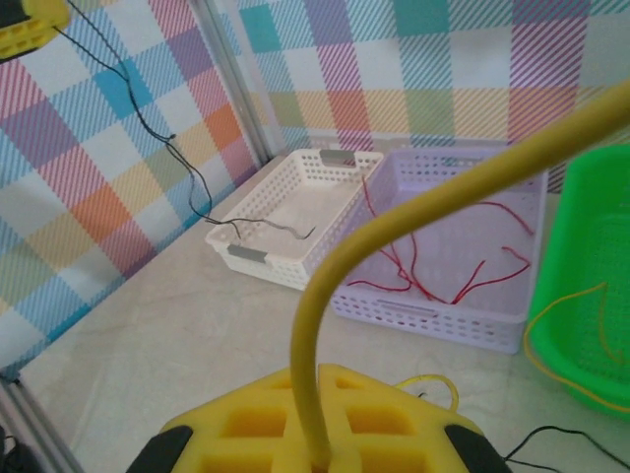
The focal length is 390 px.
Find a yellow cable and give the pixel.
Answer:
[311, 374]

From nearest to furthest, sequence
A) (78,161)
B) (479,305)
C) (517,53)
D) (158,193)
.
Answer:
1. (479,305)
2. (517,53)
3. (78,161)
4. (158,193)

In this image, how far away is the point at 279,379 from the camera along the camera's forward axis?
82 millimetres

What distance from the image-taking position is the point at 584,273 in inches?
18.93

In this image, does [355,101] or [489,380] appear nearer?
[489,380]

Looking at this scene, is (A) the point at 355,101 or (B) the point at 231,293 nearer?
(B) the point at 231,293

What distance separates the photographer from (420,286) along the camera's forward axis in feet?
1.784

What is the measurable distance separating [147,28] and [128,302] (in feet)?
1.742

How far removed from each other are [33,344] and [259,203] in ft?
1.630

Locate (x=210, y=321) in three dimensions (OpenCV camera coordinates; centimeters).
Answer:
(-16.1, 13.4, 61.9)

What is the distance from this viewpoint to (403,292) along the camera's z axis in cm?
54.9

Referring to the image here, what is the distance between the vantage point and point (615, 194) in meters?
0.529

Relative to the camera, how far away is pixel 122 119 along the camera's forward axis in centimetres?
75.1

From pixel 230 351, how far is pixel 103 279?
1.294 feet

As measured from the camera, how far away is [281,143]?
0.987 m

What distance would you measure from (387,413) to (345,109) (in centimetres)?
78.4

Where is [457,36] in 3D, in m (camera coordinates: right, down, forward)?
(0.222, -0.303, 0.579)

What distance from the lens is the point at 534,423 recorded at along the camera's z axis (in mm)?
383
